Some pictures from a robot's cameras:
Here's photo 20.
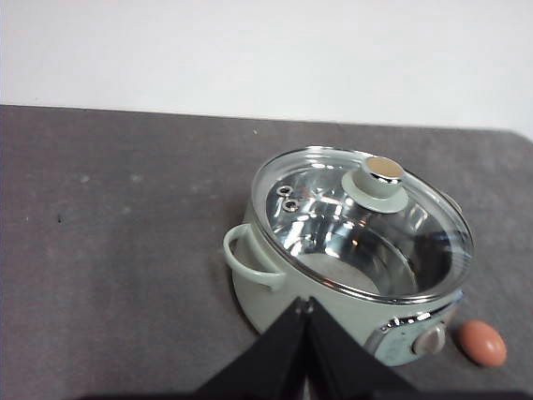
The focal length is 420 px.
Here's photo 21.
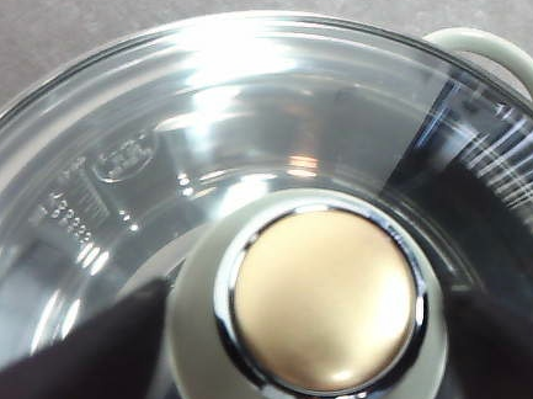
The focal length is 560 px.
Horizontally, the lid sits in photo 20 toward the right.
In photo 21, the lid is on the left.
